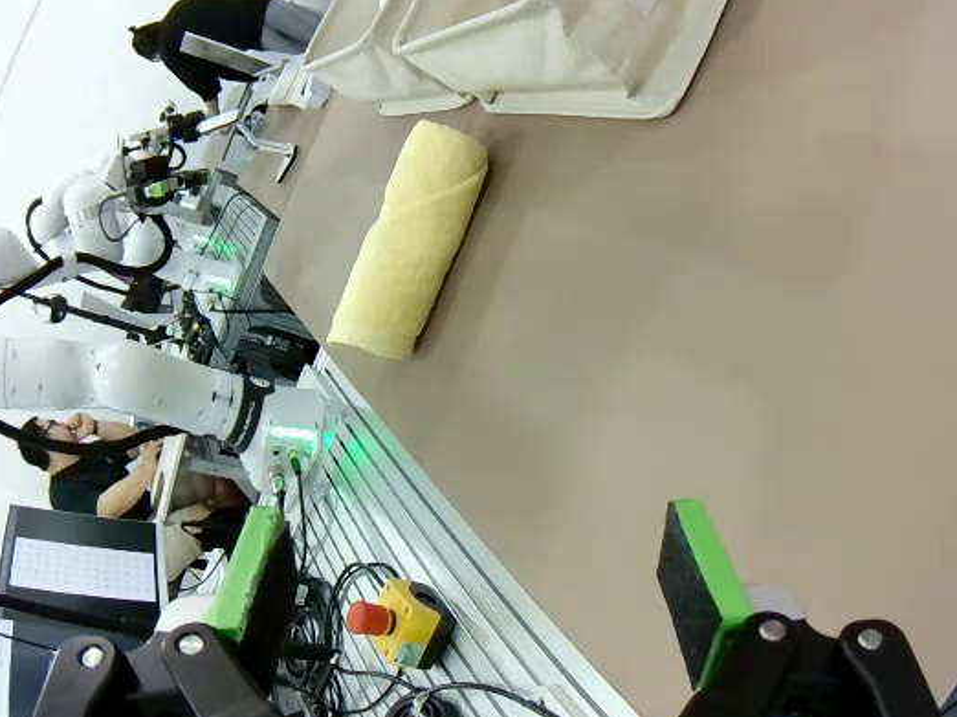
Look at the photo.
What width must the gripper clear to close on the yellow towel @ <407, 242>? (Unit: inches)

3.1 inches

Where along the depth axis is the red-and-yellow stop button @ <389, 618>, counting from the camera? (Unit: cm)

66.1 centimeters

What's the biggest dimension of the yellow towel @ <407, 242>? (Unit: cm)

21.1 centimeters

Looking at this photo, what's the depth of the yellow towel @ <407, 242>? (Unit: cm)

56.6 centimeters

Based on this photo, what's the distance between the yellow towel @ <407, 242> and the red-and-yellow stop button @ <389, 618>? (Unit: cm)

39.2 centimeters

